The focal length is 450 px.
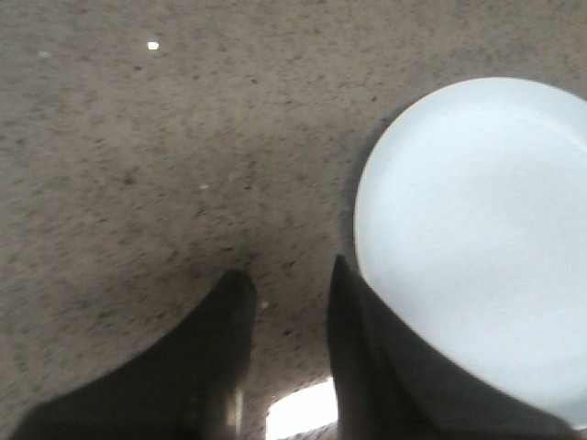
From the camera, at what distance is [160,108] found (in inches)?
9.53

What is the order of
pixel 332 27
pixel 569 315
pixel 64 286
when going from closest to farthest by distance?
1. pixel 64 286
2. pixel 569 315
3. pixel 332 27

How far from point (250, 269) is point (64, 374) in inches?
3.78

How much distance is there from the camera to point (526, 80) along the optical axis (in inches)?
9.75

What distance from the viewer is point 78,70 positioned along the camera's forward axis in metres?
0.24

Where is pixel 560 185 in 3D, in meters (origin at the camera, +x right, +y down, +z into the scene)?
(0.150, -0.008, 0.255)

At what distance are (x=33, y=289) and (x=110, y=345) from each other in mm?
45

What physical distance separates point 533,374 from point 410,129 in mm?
137

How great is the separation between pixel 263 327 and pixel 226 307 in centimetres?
13.0

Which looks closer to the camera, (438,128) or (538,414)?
(538,414)

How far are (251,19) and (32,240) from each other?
0.17m

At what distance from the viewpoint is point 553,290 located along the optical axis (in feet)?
0.79

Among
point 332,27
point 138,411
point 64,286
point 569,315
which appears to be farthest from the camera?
point 332,27

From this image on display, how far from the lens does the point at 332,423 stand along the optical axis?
0.706 ft

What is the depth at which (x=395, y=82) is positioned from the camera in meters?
0.26

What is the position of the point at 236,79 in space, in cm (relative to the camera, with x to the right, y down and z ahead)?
(-3.2, -6.7, 25.1)

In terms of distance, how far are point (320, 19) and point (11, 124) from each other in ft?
0.58

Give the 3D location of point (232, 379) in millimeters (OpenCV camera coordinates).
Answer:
(-13, 37, 92)

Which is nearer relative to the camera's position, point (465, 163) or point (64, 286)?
point (64, 286)

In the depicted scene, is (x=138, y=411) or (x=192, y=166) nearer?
(x=138, y=411)

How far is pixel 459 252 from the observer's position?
24.0cm

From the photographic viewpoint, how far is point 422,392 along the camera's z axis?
0.219ft

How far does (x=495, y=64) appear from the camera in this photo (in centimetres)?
27.3
